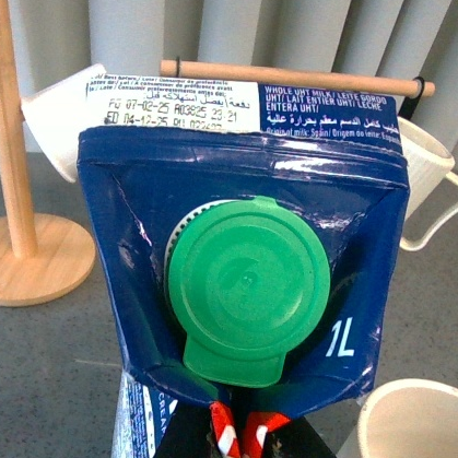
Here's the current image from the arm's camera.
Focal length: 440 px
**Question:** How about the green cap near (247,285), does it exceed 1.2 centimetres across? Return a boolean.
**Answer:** true

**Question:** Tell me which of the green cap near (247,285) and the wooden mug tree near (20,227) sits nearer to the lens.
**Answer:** the green cap

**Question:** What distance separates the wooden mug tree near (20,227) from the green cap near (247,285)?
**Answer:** 0.336 metres

